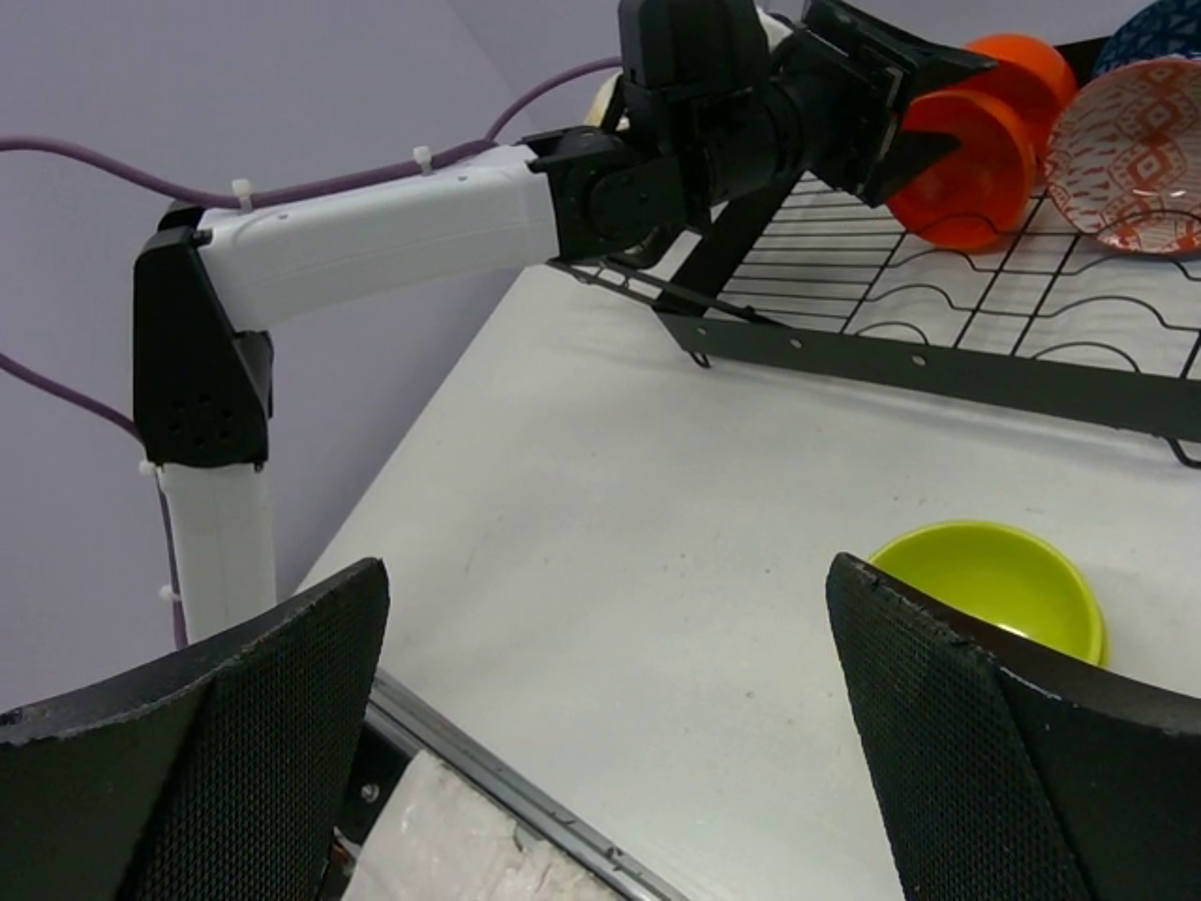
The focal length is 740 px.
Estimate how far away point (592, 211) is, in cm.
39.8
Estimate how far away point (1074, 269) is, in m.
0.469
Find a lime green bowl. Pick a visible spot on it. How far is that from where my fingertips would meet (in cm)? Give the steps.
Where the fingertips would meet: at (608, 551), depth ≈ 14.9 cm
Lime green bowl: at (989, 571), depth ≈ 36.4 cm
Ahead = object depth − fingertip depth = 36.4 − 14.9 = 21.5 cm
Right of the fingertips ≈ 18.7 cm
Down from the fingertips ≈ 3.6 cm
Distance = √(ahead² + right² + down²) = √(21.5² + 18.7² + 3.6²) = 28.7 cm
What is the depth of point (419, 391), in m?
0.957
